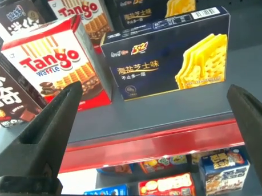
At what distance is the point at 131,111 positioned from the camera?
0.288m

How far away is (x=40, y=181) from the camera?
70 millimetres

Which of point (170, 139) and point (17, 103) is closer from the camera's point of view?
point (170, 139)

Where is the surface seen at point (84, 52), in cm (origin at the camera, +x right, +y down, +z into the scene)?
(-5.7, -5.7, 23.3)

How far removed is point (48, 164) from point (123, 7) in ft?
1.227

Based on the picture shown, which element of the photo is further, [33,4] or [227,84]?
[33,4]

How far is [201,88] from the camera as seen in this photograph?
0.915 feet

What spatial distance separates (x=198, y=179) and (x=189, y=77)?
44.6 cm

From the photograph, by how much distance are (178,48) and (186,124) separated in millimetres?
102

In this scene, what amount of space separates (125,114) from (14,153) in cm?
21.4

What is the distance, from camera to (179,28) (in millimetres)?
223

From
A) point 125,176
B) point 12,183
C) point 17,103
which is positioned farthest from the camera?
point 125,176

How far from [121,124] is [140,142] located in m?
0.040

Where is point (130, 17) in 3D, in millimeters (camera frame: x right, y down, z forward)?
(-1, -172, 399)

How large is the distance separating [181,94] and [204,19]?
11.1 centimetres

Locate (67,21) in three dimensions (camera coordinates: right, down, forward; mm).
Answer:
(-74, -91, 222)

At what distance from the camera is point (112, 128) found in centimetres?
27.3

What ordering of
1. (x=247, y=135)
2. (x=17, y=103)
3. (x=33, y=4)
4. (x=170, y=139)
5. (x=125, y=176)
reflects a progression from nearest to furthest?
1. (x=247, y=135)
2. (x=170, y=139)
3. (x=17, y=103)
4. (x=33, y=4)
5. (x=125, y=176)

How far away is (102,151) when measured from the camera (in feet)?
0.885

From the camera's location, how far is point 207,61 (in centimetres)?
25.1

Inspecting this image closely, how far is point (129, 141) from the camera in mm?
258

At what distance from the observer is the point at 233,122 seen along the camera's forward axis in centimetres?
23.1

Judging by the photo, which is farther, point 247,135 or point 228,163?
point 228,163
